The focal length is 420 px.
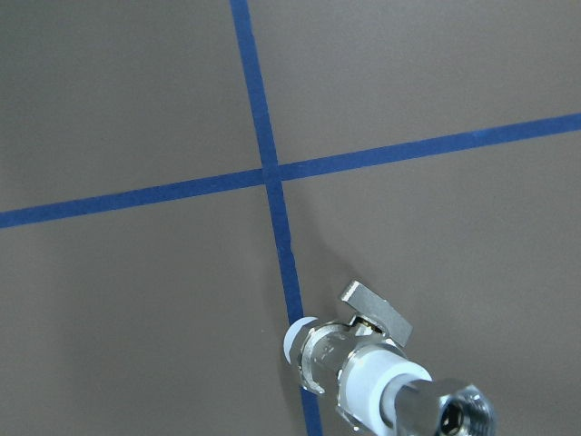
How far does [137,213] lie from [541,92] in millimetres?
254

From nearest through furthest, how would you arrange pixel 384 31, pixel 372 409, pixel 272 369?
pixel 372 409 → pixel 384 31 → pixel 272 369

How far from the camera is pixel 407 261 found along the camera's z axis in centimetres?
25.9

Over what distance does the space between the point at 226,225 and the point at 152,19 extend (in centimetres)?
13.0

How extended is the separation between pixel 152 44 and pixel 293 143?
0.335 ft

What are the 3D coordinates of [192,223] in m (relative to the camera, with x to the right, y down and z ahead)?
(-0.061, 0.005, 0.260)

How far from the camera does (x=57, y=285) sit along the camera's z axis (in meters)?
0.267

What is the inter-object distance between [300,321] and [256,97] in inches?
5.45

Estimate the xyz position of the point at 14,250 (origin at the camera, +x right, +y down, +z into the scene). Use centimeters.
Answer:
(-17.5, 2.1, 26.5)

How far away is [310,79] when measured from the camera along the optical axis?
9.82 inches

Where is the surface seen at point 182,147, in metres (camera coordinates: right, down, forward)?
(-0.066, -0.042, 0.256)

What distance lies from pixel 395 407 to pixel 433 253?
5.04 inches

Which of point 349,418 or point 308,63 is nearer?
point 349,418

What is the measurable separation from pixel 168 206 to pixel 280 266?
7.9cm

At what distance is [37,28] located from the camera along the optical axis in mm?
251

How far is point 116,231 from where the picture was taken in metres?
0.262

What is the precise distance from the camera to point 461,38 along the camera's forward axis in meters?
0.245

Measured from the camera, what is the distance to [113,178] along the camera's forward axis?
10.19 inches

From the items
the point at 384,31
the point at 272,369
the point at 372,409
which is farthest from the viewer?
the point at 272,369

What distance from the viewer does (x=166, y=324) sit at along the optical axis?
0.877 ft

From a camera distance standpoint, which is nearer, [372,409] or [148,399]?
[372,409]

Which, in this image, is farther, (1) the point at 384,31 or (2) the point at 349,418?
(1) the point at 384,31

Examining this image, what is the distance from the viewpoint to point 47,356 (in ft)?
0.892
